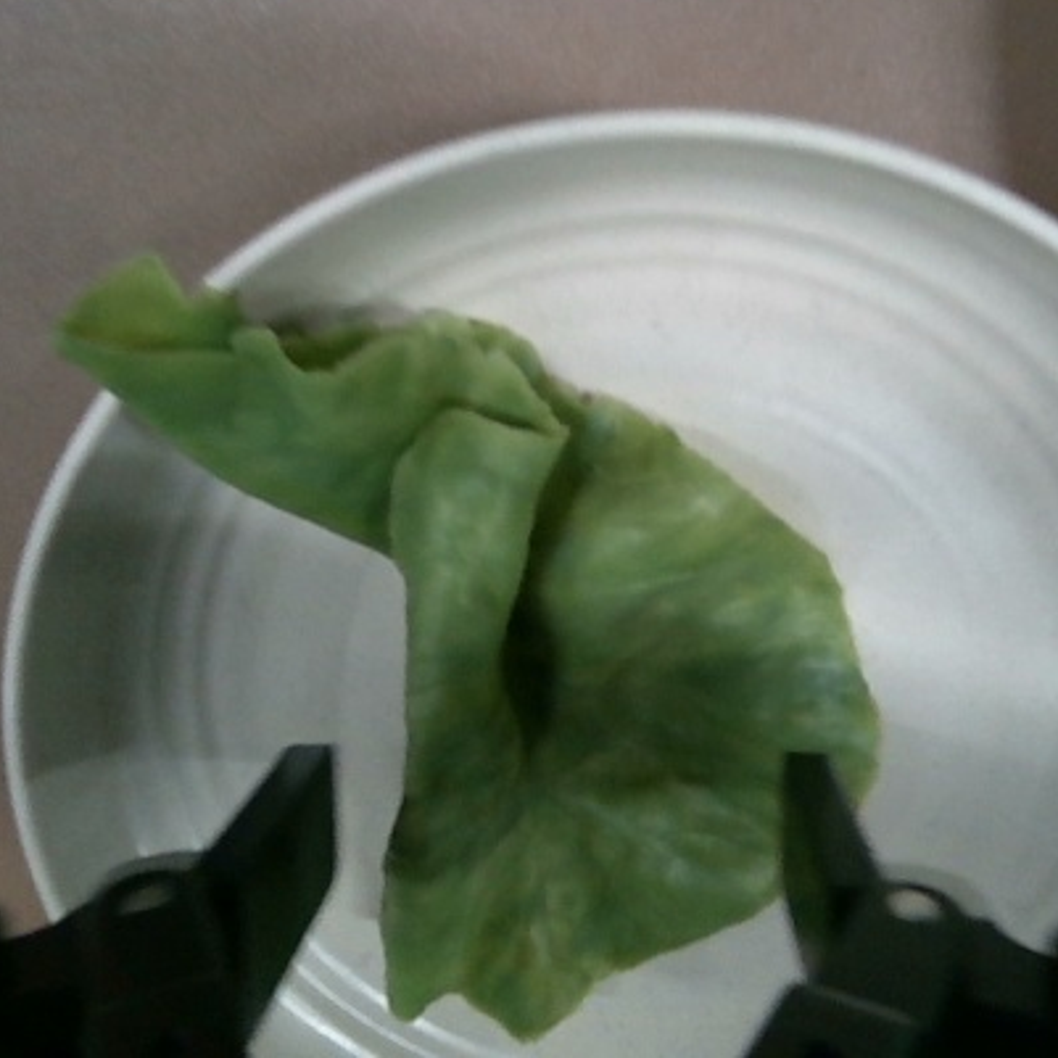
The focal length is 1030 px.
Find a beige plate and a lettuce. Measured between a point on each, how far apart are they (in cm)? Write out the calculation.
Beige plate: at (1038, 478), depth ~ 15.1 cm
Lettuce: at (565, 637), depth ~ 15.0 cm
Offset in the image plane ~ 7.3 cm
Depth offset = 15.1 - 15.0 = 0.1 cm
Straight-line distance = sqrt(offset in the image plane**2 + depth offset**2) = sqrt(7.3**2 + 0.1**2) = 7.3 cm
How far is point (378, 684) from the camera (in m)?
0.165
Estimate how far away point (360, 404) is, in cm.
13.7
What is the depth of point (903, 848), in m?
0.172
